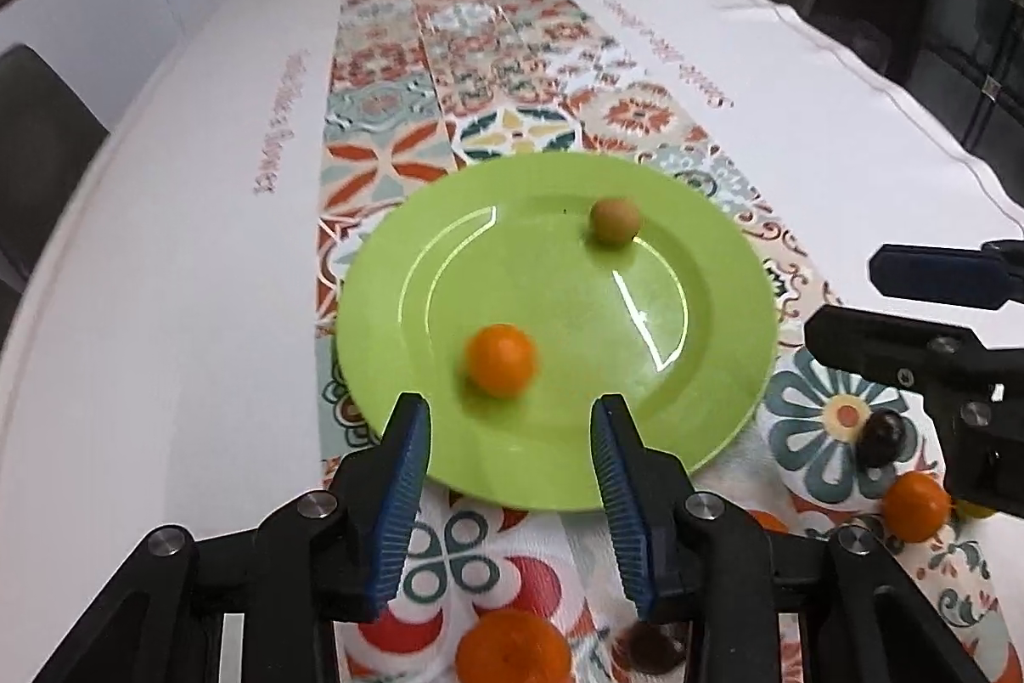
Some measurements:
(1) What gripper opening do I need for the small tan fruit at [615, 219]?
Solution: 2.9cm.
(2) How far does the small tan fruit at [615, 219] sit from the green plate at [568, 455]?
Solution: 13.3cm.
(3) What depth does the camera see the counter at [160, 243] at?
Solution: 33.2cm.
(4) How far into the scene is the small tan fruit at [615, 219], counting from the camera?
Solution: 27.9cm.
